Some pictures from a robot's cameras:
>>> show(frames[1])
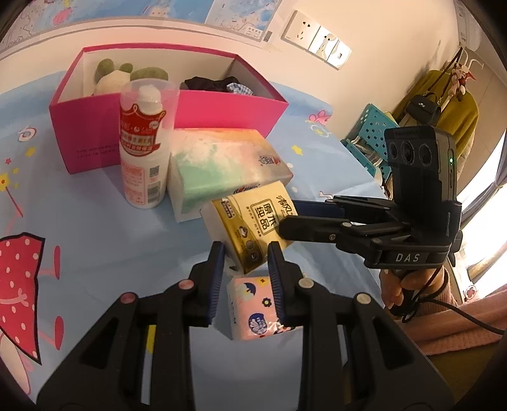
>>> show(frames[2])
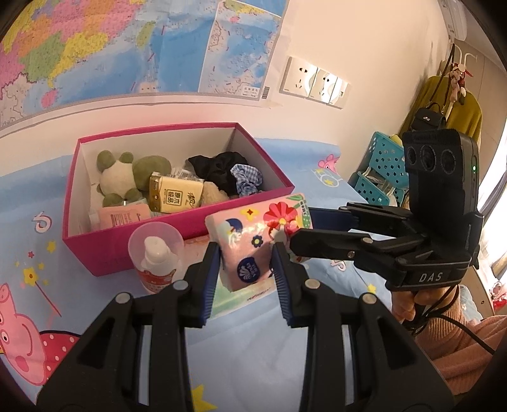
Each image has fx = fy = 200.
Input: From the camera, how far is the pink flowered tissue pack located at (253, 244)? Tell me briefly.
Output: Estimated at 11.8 cm.
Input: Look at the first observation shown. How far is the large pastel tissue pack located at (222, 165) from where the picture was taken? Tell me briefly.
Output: 17.1 cm or so.
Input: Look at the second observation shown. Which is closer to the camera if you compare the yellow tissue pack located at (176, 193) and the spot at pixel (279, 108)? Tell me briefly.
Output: The yellow tissue pack located at (176, 193) is in front.
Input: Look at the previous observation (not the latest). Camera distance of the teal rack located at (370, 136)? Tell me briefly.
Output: The camera is 71.6 cm from the teal rack located at (370, 136).
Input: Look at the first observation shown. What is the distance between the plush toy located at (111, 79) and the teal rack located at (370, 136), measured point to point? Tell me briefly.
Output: Just about 93.1 cm.
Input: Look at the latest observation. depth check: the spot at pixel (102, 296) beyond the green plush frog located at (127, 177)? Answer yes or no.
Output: no
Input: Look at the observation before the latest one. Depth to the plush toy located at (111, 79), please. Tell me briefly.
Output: Somewhere near 19.1 cm.
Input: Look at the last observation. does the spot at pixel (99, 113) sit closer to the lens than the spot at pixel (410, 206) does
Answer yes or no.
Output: no
